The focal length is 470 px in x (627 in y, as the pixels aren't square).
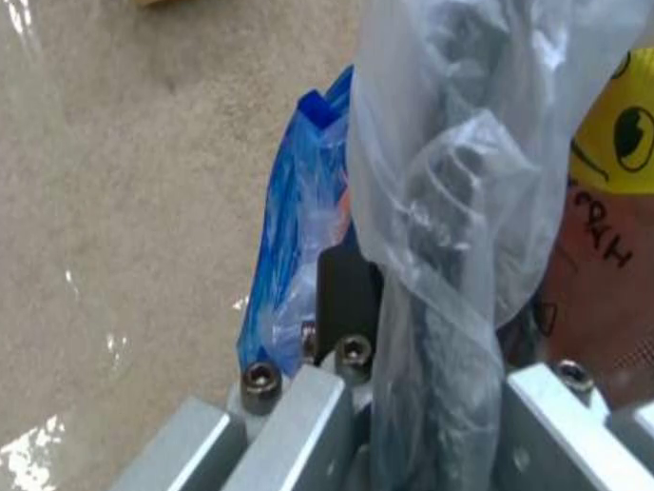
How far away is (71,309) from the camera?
422 millimetres

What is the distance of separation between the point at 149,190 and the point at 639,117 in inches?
16.36

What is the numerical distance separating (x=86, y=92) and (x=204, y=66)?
4.76 inches

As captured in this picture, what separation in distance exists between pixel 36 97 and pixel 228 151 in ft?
0.609

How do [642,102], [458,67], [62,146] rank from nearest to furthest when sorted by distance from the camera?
[458,67], [642,102], [62,146]

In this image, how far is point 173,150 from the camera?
18.95 inches

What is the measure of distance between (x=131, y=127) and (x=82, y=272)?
0.394 ft

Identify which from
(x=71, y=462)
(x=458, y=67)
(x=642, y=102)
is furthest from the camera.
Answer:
(x=71, y=462)

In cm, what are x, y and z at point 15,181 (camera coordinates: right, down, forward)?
(-28.7, -4.5, 43.1)

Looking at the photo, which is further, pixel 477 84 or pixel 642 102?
pixel 642 102

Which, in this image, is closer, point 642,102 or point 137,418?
point 642,102

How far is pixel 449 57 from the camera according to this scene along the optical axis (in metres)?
0.080

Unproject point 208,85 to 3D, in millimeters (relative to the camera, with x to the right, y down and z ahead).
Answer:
(-129, -131, 509)

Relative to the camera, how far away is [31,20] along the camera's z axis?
1.537ft

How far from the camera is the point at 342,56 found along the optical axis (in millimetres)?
566

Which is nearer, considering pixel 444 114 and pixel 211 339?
pixel 444 114

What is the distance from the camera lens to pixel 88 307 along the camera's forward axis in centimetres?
42.6

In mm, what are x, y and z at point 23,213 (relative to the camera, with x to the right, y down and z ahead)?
(-277, -22, 427)

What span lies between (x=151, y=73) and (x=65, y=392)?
0.251m

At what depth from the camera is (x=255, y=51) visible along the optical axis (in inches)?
21.03

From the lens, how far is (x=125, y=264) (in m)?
0.444

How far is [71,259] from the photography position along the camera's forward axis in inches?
16.98

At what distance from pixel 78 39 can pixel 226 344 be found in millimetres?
281
